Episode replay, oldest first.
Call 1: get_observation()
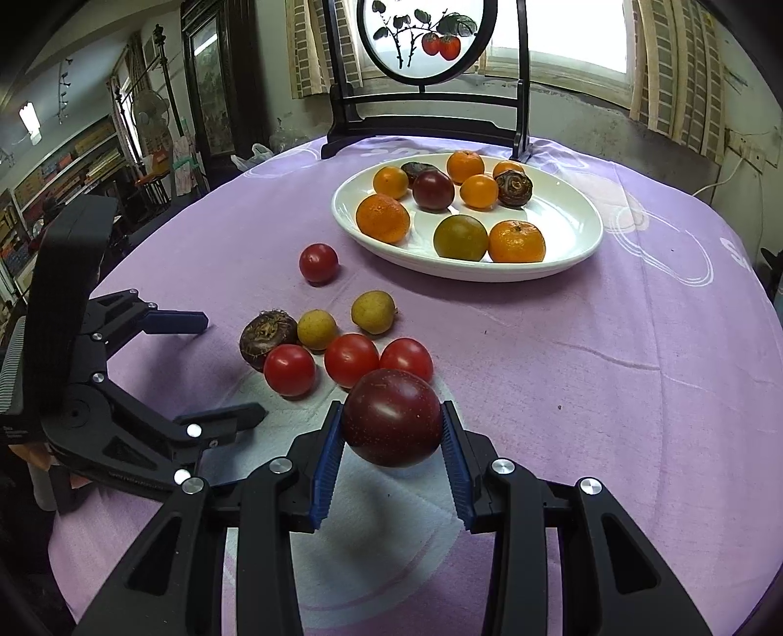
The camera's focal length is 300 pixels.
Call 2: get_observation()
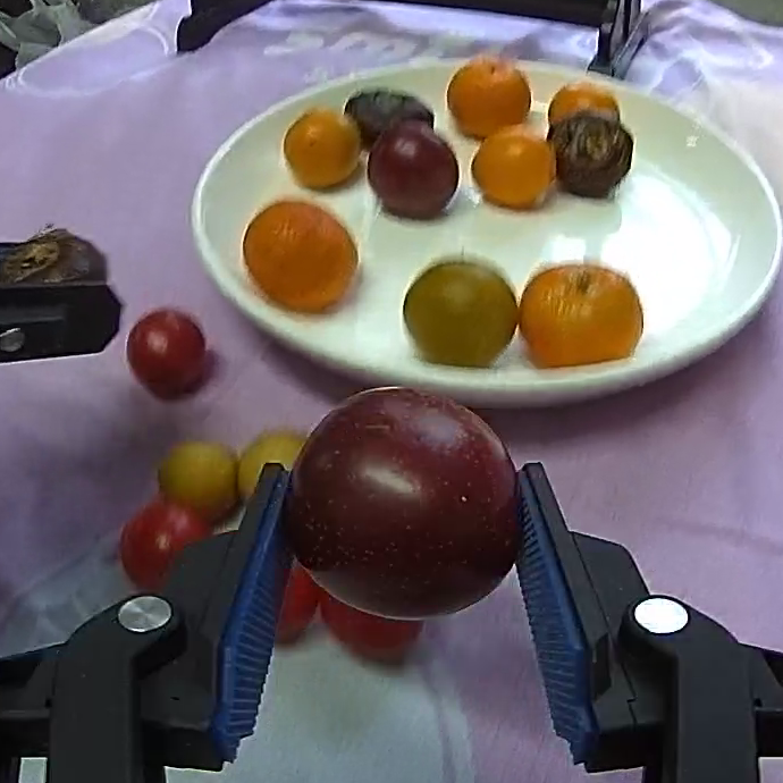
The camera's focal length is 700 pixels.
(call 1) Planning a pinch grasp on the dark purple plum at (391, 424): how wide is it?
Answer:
1.5 in
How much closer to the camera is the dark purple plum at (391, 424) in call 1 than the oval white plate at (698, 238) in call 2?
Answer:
7.7 in
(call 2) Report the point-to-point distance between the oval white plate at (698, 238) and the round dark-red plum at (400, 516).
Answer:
9.6 in
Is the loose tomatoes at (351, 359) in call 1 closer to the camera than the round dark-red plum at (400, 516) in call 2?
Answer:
no
